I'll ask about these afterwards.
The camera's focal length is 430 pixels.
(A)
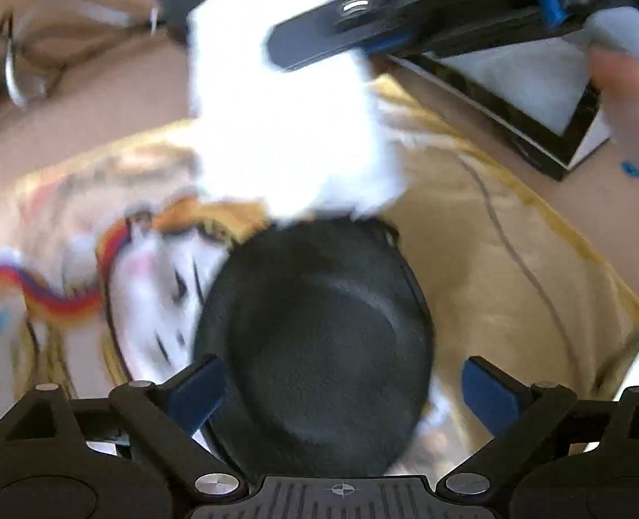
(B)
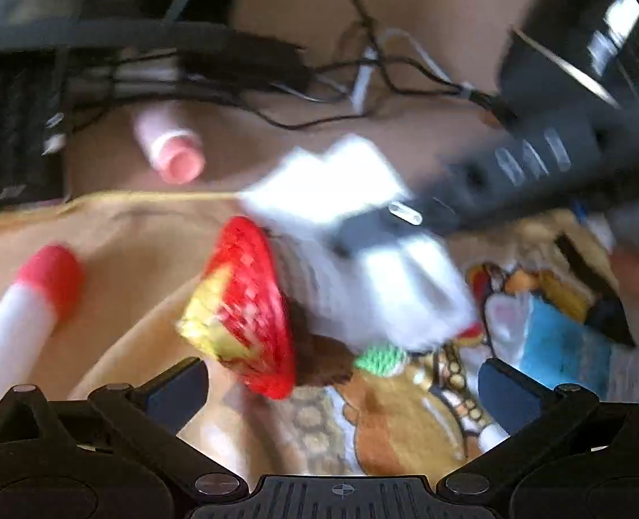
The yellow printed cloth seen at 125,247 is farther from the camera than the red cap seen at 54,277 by 2.1 in.
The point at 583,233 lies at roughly 15.2 in from the camera.
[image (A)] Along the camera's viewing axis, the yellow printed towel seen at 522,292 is 9.9 in out.
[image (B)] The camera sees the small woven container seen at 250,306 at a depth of 6.1 in.
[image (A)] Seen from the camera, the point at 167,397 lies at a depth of 4.0 in.
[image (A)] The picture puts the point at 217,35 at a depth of 5.8 in.
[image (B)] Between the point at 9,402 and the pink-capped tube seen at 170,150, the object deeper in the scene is the pink-capped tube seen at 170,150.
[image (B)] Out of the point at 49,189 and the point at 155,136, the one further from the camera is the point at 155,136.
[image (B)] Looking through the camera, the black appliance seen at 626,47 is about 10.7 in away.
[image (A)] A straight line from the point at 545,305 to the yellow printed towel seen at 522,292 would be 0.7 in long.
